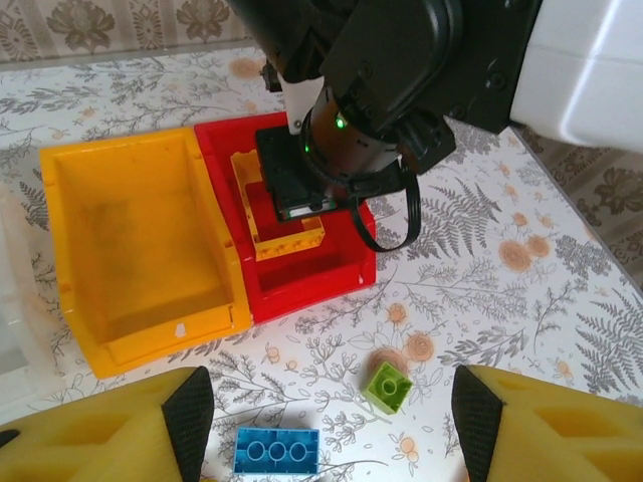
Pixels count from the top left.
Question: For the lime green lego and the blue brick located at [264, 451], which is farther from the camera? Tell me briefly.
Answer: That would be the lime green lego.

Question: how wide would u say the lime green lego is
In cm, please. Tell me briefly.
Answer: 3.2 cm or so.

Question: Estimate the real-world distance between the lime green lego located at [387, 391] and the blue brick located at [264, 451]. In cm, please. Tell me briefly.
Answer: I'd say 11.4 cm.

